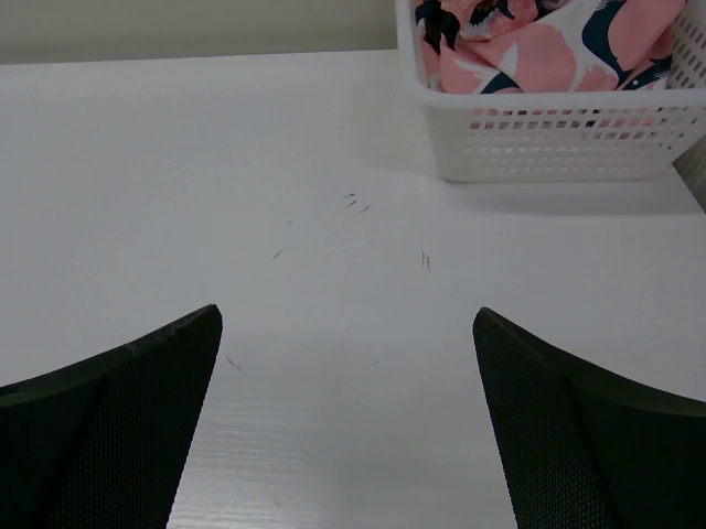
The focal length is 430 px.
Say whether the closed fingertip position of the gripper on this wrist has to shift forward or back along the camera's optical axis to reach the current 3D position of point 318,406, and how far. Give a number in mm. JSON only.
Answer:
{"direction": "forward", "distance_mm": 116}

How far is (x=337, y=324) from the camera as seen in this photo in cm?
30.0

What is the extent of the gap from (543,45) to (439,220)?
0.193 metres

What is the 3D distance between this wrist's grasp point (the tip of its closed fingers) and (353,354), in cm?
14.2

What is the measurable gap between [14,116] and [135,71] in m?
0.148

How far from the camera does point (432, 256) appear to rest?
0.332 m

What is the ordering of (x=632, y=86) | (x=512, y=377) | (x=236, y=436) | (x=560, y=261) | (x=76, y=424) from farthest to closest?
(x=632, y=86) → (x=560, y=261) → (x=236, y=436) → (x=512, y=377) → (x=76, y=424)

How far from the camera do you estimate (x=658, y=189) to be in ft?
1.188

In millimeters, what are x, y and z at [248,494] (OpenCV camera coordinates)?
(-63, 129, 236)

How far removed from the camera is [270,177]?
1.322 feet

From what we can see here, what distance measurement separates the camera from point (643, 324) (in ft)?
0.931

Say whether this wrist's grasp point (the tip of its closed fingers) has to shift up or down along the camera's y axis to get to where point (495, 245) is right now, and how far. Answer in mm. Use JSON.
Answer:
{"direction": "up", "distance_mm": 33}

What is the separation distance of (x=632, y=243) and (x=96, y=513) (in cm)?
36.5

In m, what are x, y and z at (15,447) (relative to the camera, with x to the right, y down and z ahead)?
(-0.051, 0.027, 0.062)

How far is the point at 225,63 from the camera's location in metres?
0.558

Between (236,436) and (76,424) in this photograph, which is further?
(236,436)

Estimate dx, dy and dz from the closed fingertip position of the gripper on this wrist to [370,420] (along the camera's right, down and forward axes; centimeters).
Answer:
(1.1, 7.6, 10.8)

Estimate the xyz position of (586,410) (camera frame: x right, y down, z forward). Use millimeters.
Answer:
(39, 26, 73)

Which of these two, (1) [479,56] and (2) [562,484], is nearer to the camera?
(2) [562,484]

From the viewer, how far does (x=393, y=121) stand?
17.62 inches

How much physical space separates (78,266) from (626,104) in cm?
42.6

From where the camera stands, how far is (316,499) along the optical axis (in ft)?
0.763

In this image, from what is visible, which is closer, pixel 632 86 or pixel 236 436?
pixel 236 436

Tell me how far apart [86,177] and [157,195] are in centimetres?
8.6

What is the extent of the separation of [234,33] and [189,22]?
6.0 centimetres

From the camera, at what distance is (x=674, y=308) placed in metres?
0.290

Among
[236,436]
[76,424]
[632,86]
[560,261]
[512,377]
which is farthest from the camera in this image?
[632,86]
